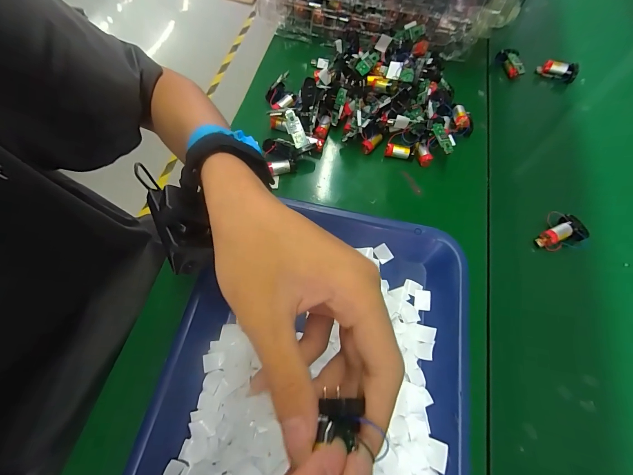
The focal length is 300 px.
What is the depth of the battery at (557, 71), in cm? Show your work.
Opposite edges: (537, 67), (575, 78)
Real span ≈ 6.2 cm
Span in pixels = √((575 − 537)² + (78 − 67)²) = 40 px
Distance = focal length × real span ÷ span in pixels = 300 × 6.2 ÷ 40 = 46.5 cm
